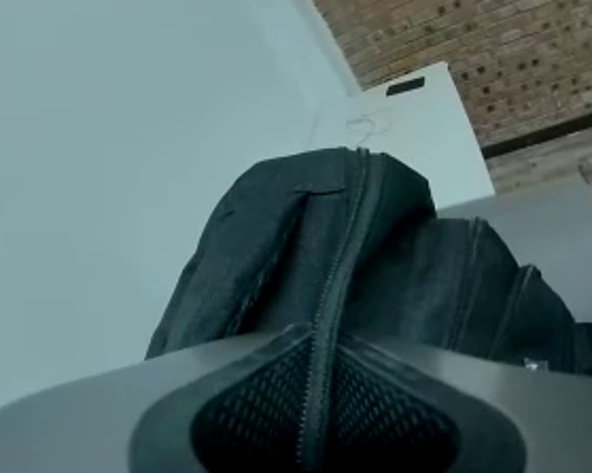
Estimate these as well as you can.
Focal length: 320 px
The spot at pixel (302, 107) vs the spot at pixel (245, 128), which is nearer the lens?
the spot at pixel (245, 128)
How far away from the viewer does the spot at pixel (590, 293) sit?
42.7 cm
What's the depth to the spot at pixel (164, 404)?
6.9 cm
Is the spot at pixel (438, 34) nearer the camera than the spot at pixel (512, 378), or is it the reverse?
the spot at pixel (512, 378)
61 cm: is the spot at pixel (482, 54) farther than that from the camera?
yes
Taking depth into account, what's the distance between the spot at pixel (164, 404) and the spot at pixel (438, 34)?
161.0 cm
Can you measure the spot at pixel (245, 128) to the spot at pixel (482, 54)?
119.4 cm
